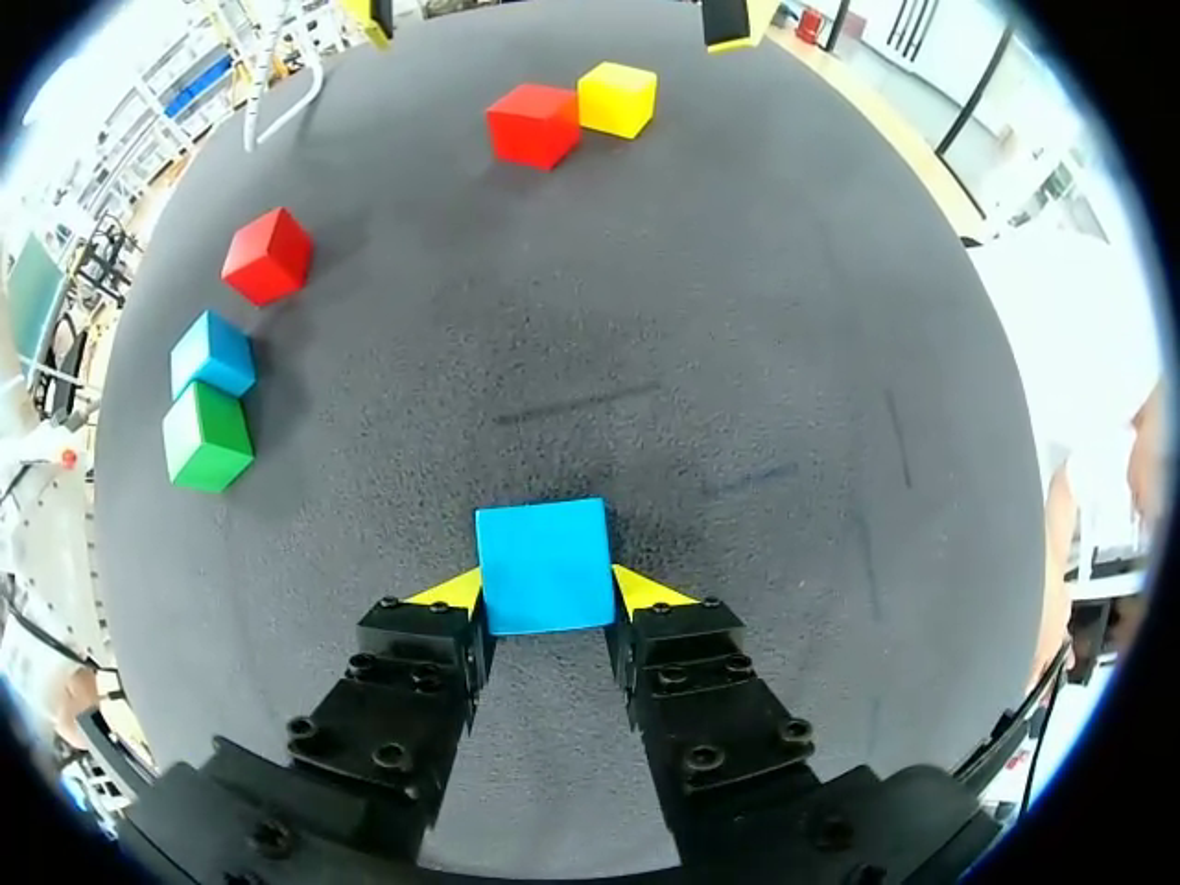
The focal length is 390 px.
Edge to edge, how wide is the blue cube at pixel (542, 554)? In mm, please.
Best guess: 30 millimetres.

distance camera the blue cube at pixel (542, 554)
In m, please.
Roughly 0.085 metres.

